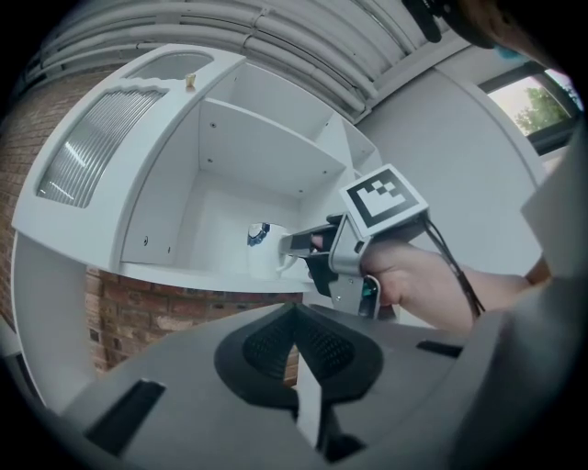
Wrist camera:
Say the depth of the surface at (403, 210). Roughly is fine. The depth is 10 cm.
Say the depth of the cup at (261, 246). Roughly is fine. The depth is 22 cm.
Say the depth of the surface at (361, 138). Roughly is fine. The depth is 54 cm.
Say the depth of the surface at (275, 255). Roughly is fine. The depth is 22 cm.
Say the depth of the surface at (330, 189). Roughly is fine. The depth is 41 cm.
